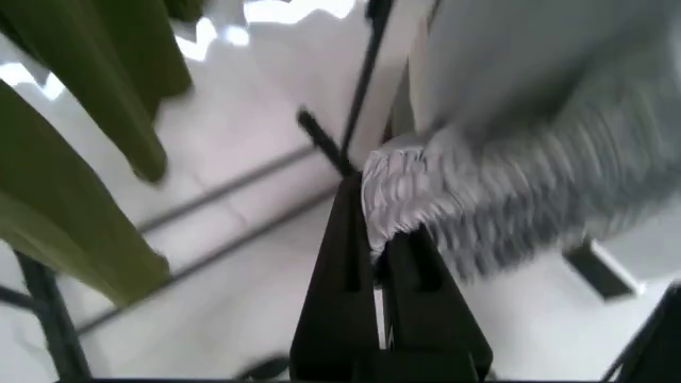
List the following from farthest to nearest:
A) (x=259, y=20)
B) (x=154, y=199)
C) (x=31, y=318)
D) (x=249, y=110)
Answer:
(x=259, y=20) → (x=249, y=110) → (x=154, y=199) → (x=31, y=318)

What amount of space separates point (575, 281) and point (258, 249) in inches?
32.60

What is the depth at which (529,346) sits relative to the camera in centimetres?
80.5

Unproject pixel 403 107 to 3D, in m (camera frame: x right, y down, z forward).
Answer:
(0.145, -0.189, 0.777)

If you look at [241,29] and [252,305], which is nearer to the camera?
[252,305]

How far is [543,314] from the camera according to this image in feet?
2.792

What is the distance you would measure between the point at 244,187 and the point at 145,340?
39.5 cm

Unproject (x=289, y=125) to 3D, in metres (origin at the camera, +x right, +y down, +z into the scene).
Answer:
(-0.143, -0.196, 1.014)

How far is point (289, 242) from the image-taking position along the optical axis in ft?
2.775

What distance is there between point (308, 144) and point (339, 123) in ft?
0.431

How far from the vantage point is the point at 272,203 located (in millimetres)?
879

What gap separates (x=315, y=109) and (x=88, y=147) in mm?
609

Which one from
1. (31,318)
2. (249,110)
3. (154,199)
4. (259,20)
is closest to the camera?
(31,318)

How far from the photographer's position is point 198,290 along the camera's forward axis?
29.71 inches

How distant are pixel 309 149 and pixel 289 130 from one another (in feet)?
0.283

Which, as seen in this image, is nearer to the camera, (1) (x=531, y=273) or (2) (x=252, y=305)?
(2) (x=252, y=305)

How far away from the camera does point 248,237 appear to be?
2.717ft

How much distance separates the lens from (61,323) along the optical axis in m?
0.653

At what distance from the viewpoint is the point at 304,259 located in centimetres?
83.3

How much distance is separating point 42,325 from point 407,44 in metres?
1.320

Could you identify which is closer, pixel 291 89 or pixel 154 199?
pixel 154 199

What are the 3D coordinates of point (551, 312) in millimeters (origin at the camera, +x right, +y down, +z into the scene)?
(529, 299, 858)

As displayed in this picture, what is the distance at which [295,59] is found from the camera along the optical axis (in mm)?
1161
